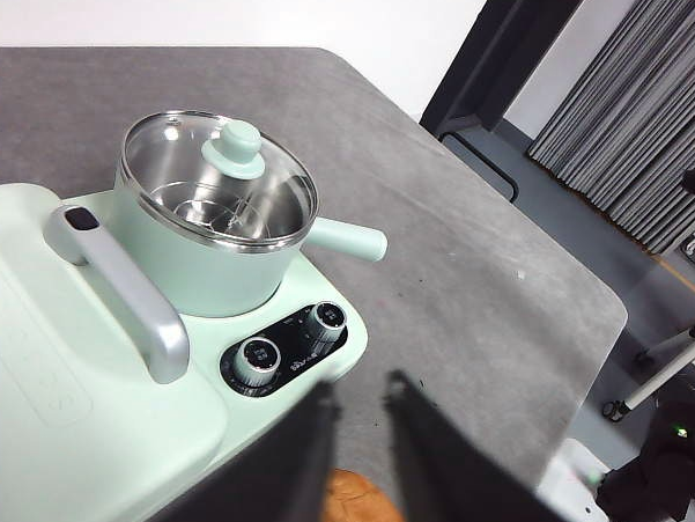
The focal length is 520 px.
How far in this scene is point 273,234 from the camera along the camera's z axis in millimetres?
424

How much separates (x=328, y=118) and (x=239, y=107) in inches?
6.55

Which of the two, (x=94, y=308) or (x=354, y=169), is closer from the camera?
(x=94, y=308)

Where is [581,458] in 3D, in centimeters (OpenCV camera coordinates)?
(25.9, 22.0, 57.8)

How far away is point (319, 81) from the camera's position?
98.4cm

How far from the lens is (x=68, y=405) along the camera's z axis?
306 mm

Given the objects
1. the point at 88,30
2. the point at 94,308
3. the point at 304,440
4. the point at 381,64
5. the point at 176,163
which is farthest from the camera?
the point at 381,64

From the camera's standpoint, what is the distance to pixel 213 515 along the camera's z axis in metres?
0.071

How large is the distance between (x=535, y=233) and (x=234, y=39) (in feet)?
2.065

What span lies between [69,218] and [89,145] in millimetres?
282

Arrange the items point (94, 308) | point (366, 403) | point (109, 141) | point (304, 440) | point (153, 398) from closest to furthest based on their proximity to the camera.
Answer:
point (304, 440) < point (153, 398) < point (94, 308) < point (366, 403) < point (109, 141)

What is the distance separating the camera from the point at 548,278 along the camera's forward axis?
0.838 meters

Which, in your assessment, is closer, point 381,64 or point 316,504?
point 316,504

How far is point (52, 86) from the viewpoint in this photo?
25.05 inches

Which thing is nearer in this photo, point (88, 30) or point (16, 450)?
point (16, 450)

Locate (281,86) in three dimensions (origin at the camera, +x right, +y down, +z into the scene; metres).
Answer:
(-0.112, -0.298, 0.902)

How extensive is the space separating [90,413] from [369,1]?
3.429ft

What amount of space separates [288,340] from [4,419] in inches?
8.17

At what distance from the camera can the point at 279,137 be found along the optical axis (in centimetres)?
78.6

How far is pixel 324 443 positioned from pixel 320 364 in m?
0.350

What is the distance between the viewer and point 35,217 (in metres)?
0.388

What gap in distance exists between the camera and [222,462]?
366mm

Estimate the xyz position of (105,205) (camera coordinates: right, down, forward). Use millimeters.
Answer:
(-211, -48, 467)
